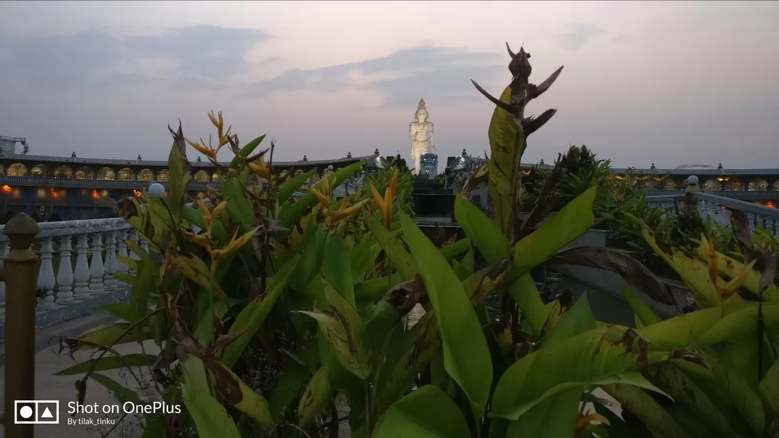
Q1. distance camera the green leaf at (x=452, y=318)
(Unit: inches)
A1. 42.3 inches

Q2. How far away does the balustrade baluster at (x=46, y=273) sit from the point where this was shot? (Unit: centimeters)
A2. 472.4 centimeters

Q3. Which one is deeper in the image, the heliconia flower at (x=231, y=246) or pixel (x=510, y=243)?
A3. the heliconia flower at (x=231, y=246)

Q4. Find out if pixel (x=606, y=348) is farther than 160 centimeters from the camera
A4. no

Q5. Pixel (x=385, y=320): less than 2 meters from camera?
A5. yes

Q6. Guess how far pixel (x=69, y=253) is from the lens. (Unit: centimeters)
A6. 491.9 centimeters

